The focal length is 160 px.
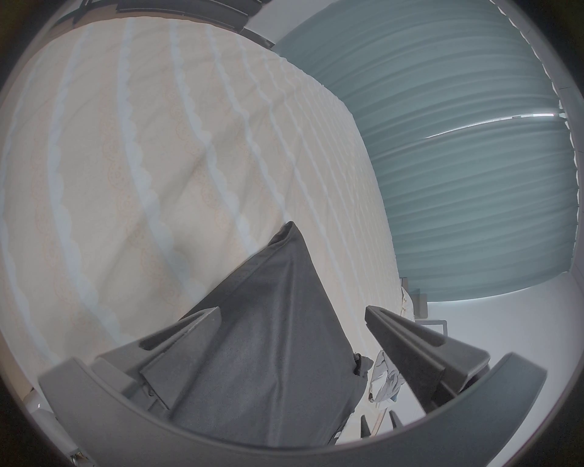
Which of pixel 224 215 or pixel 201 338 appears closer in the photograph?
pixel 201 338

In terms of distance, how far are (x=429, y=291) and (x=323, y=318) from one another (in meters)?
1.960

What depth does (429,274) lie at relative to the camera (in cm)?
129.8

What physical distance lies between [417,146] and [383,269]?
1066mm

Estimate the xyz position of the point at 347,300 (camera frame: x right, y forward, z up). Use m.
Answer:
(0.131, 0.337, -0.157)

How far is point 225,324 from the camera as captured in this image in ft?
0.425

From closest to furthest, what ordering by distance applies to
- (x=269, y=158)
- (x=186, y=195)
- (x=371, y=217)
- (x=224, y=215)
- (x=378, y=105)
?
(x=186, y=195) < (x=224, y=215) < (x=269, y=158) < (x=371, y=217) < (x=378, y=105)

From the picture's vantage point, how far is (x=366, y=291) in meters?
0.450

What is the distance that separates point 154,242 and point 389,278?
0.998 meters

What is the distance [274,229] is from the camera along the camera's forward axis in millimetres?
204

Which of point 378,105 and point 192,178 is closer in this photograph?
point 192,178

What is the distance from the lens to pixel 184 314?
110 mm

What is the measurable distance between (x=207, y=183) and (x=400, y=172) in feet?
4.831

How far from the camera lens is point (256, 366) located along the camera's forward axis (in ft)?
0.464

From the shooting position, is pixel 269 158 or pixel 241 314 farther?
pixel 269 158

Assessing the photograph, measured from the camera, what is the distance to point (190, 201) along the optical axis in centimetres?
13.0

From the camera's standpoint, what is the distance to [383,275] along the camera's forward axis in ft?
2.194

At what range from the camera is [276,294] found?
0.590 feet

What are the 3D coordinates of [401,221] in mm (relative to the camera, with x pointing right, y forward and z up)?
(1019, 1268, 106)

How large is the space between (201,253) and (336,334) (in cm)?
28.5

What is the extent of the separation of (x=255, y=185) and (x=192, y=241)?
103mm

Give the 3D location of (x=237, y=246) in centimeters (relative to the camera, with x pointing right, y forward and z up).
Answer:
(-5.7, 16.1, -1.5)

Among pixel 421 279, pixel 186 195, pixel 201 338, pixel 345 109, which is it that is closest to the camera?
pixel 201 338
